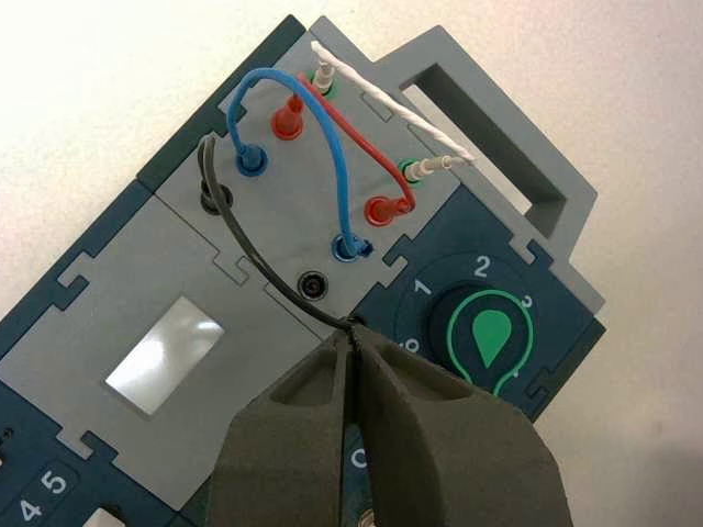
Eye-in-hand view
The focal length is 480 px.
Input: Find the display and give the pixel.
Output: (164, 352)
